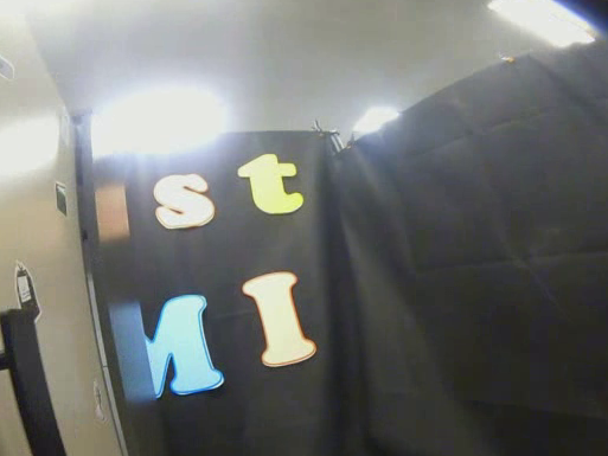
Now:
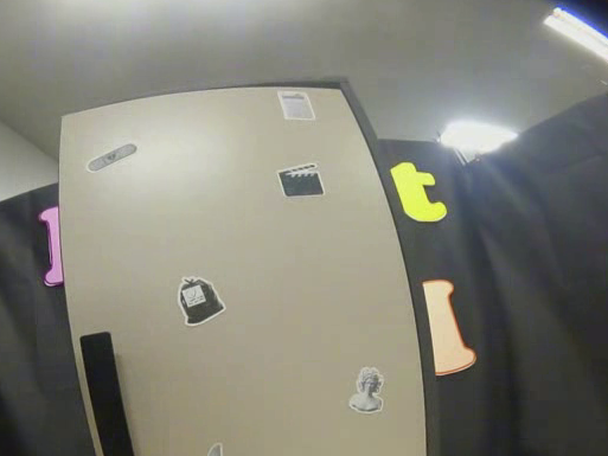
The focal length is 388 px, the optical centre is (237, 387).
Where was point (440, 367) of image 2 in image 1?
[272, 359]
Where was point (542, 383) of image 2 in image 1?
[389, 375]
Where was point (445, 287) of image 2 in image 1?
[287, 279]
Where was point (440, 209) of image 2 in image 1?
[296, 199]
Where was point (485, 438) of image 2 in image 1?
[324, 431]
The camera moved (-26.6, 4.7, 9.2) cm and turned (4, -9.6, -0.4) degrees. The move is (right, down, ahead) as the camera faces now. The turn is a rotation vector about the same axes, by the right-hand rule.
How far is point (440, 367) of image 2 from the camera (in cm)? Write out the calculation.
In image 1: (272, 359)
Lens distortion: too large to triangulate
Depth by eye ≈ 96.6 cm
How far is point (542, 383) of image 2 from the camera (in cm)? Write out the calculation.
In image 1: (389, 375)
Lens distortion: too large to triangulate
Depth by eye ≈ 84.1 cm
